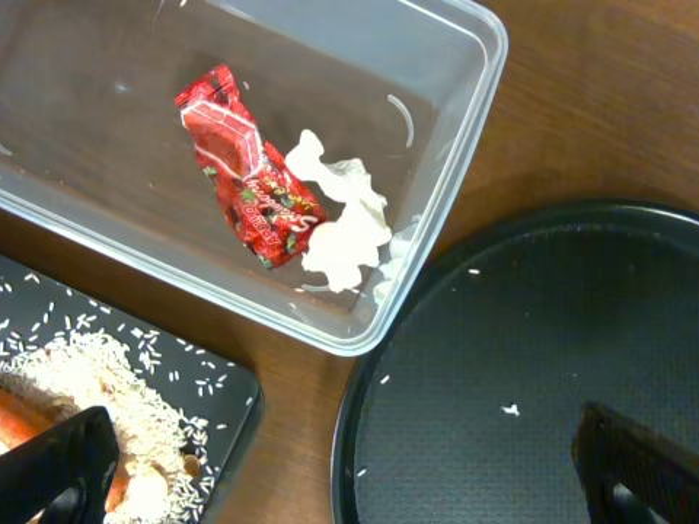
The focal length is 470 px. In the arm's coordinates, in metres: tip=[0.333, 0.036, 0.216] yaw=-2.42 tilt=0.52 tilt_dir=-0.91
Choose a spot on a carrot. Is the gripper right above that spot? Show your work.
Carrot: pixel (6, 417)
Going straight down, the gripper lands at: (336, 352)
Error right in the picture ≈ -0.202 m
Error up in the picture ≈ -0.051 m
Picture right, in the arm's axes = (cos(yaw), sin(yaw)) = (cos(-2.42), sin(-2.42)) = (-0.751, -0.661)
Picture up, in the arm's axes = (-sin(yaw), cos(yaw)) = (0.661, -0.751)
Move = error right * picture right + error up * picture up = -0.202 * (-0.751, -0.661) + (-0.051) * (0.661, -0.751) = (0.118, 0.172) m
Goal = tip + move = (0.333, 0.036) + (0.118, 0.172) = (0.451, 0.208) m
Length of the move = sqrt(0.118^2 + 0.172^2) = 0.209 m
Lined up (within 0.02 m)? 0.209 >= 0.02, so no
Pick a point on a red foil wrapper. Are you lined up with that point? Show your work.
Red foil wrapper: pixel (271, 210)
Going straight down, the gripper lands at: (336, 352)
Error right in the picture ≈ -0.044 m
Error up in the picture ≈ 0.082 m
Picture right, in the arm's axes = (cos(yaw), sin(yaw)) = (cos(-2.42), sin(-2.42)) = (-0.751, -0.661)
Picture up, in the arm's axes = (-sin(yaw), cos(yaw)) = (0.661, -0.751)
Move = error right * picture right + error up * picture up = -0.044 * (-0.751, -0.661) + 0.082 * (0.661, -0.751) = (0.087, -0.032) m
Goal = tip + move = (0.333, 0.036) + (0.087, -0.032) = (0.420, 0.004) m
Length of the move = sqrt(0.087^2 + (-0.032)^2) = 0.093 m
Lined up (within 0.02 m)? 0.093 >= 0.02, so no
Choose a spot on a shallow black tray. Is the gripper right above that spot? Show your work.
Shallow black tray: pixel (625, 307)
Going straight down, the gripper lands at: (336, 352)
Error right in the picture ≈ 0.201 m
Error up in the picture ≈ 0.021 m
Picture right, in the arm's axes = (cos(yaw), sin(yaw)) = (cos(-2.42), sin(-2.42)) = (-0.751, -0.661)
Picture up, in the arm's axes = (-sin(yaw), cos(yaw)) = (0.661, -0.751)
Move = error right * picture right + error up * picture up = 0.201 * (-0.751, -0.661) + 0.021 * (0.661, -0.751) = (-0.137, -0.149) m
Goal = tip + move = (0.333, 0.036) + (-0.137, -0.149) = (0.196, -0.113) m
Length of the move = sqrt((-0.137)^2 + (-0.149)^2) = 0.202 m
Lined up (within 0.02 m)? 0.202 >= 0.02, so no
